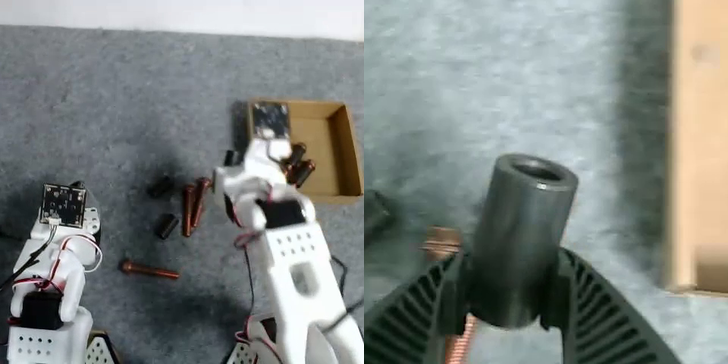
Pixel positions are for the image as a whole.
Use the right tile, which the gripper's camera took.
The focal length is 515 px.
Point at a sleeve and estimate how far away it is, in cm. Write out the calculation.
Location: (520, 227)
Endpoints: (492, 324), (541, 158)
Span in pixels = √((541 - 492)² + (324 - 158)²) = 173 px
True span ≈ 4.0 cm
Distance = focal length · true span / span in pixels = 515 · 4.0 / 173 = 11.9 cm
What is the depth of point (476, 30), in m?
0.25
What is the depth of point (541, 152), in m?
0.23
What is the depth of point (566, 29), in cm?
24.7
